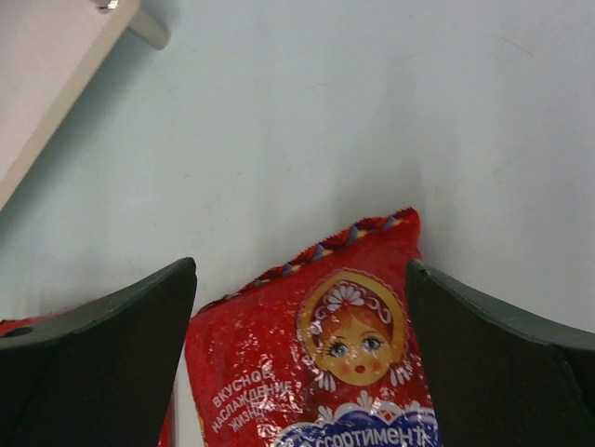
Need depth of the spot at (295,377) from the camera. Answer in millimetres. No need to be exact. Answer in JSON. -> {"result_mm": 230}
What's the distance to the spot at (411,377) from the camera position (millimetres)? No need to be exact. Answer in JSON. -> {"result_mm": 201}
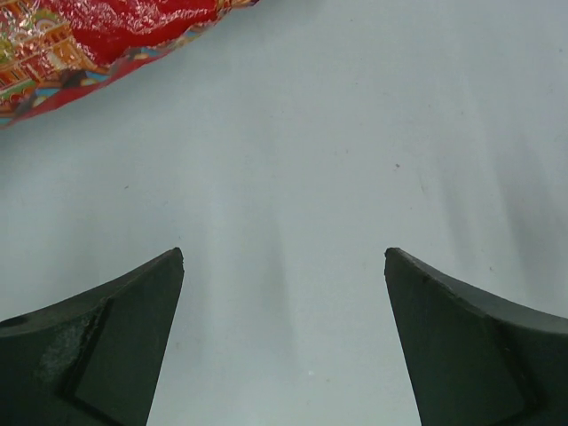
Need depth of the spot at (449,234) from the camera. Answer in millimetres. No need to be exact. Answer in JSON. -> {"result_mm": 350}
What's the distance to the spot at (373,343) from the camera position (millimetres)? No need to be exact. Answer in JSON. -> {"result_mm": 288}
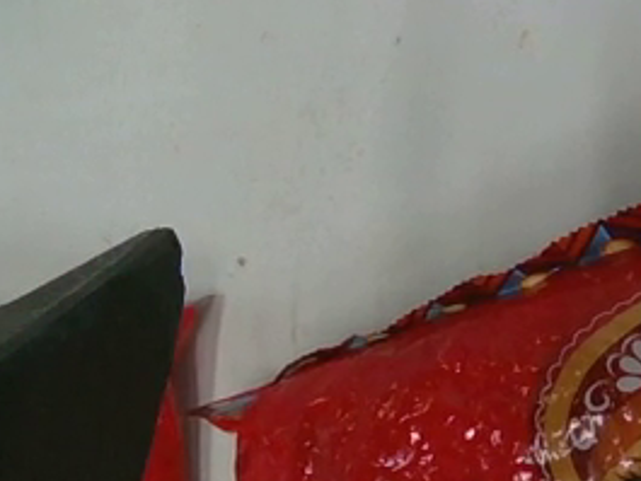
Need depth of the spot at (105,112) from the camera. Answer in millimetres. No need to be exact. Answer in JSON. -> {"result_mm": 411}
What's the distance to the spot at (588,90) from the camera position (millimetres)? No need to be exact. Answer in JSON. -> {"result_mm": 288}
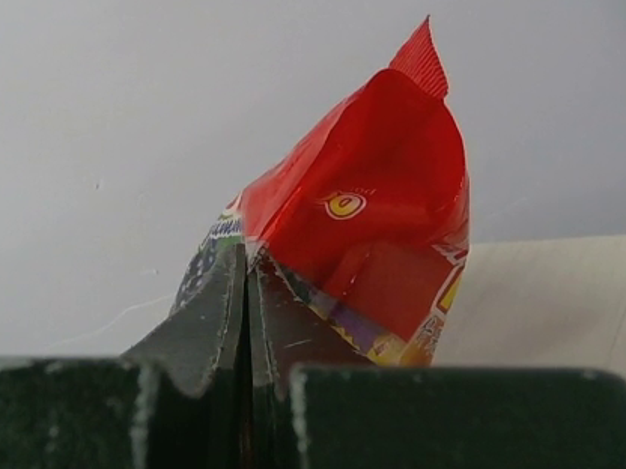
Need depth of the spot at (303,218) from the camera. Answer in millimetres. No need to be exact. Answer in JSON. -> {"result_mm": 152}
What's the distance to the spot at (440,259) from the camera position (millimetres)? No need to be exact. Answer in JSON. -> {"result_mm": 184}
